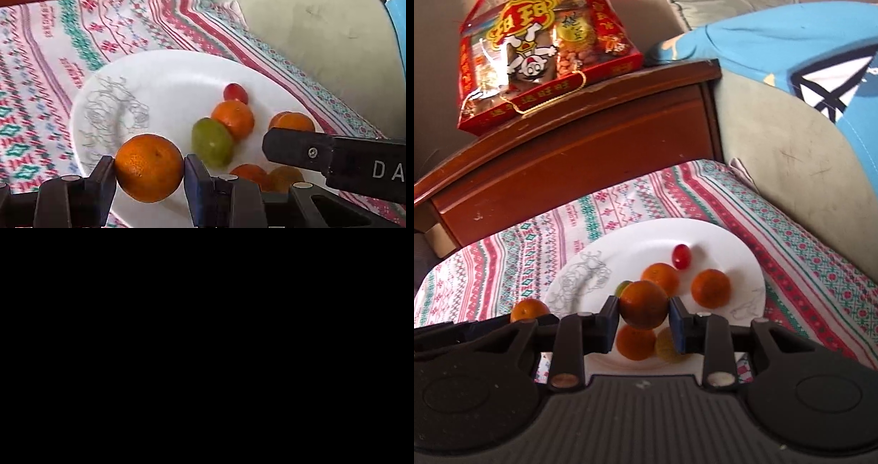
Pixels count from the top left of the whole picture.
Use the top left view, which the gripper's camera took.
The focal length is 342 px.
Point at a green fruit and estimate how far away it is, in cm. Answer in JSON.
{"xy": [212, 141], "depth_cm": 21.8}
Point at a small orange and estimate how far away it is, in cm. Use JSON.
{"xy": [149, 168], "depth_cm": 13.5}
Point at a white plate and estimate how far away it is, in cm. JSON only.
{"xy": [178, 80], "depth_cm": 29.5}
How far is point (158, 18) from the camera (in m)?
0.381
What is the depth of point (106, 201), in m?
0.113
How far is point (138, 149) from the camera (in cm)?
14.0
